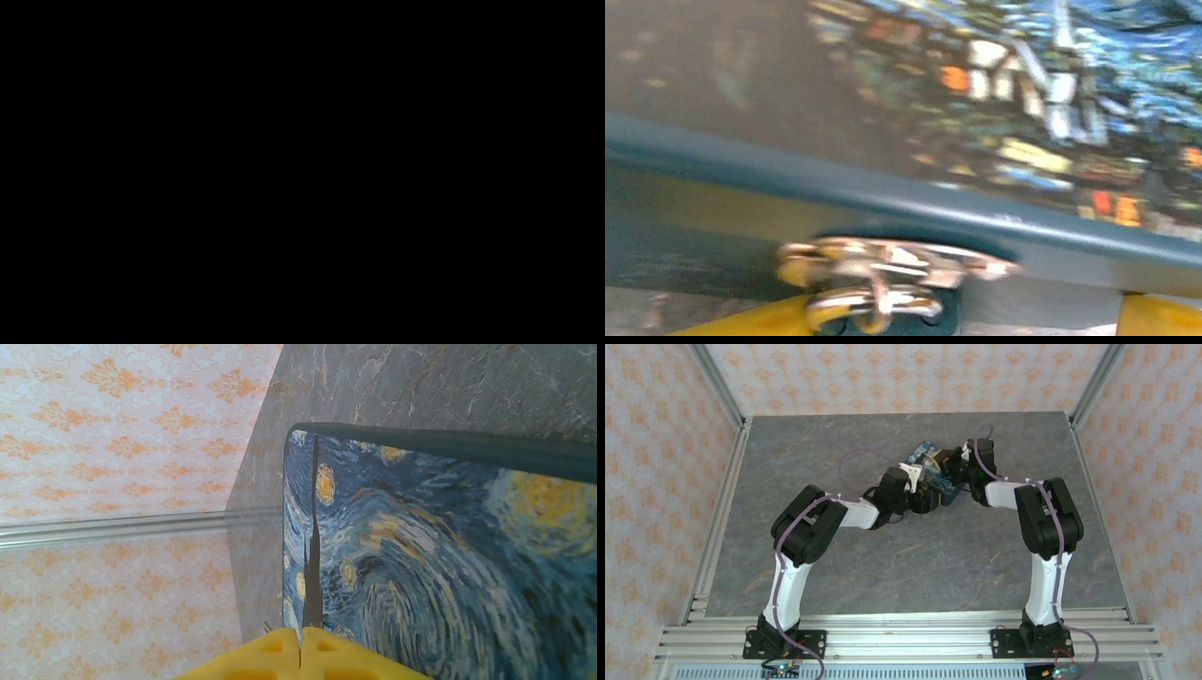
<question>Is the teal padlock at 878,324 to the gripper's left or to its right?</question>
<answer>Left.</answer>
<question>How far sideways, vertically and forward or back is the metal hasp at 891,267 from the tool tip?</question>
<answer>0.01m left, 0.03m up and 0.02m back.</answer>
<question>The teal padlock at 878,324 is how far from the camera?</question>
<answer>Roughly 0.07m.</answer>
